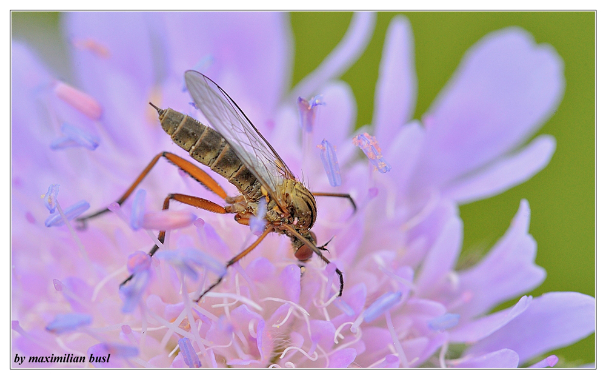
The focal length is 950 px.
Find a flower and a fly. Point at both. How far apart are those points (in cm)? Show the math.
Flower: at (270, 280), depth: about 3.6 cm
Fly: at (240, 170), depth: about 3.5 cm
Offset in the image plane: about 0.4 cm
Depth offset = 3.6 - 3.5 = 0.1 cm
Distance = sqrt(offset in the image plane^2 + depth offset^2) = sqrt(0.4^2 + 0.1^2) = 0.4 cm
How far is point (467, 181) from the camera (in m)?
0.04
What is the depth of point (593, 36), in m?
0.04
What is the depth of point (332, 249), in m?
0.04
